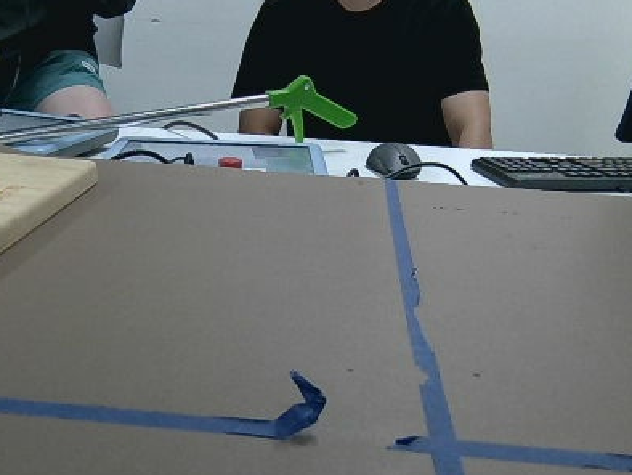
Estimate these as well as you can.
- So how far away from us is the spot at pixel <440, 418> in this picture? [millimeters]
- 292 millimeters
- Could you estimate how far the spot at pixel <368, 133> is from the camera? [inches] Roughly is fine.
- 61 inches
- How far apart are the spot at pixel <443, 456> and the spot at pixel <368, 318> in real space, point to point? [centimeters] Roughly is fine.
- 12 centimeters
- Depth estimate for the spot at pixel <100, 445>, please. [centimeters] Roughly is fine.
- 25 centimeters
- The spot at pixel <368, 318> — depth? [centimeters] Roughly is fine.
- 38 centimeters
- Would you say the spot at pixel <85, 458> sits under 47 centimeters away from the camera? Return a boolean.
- True
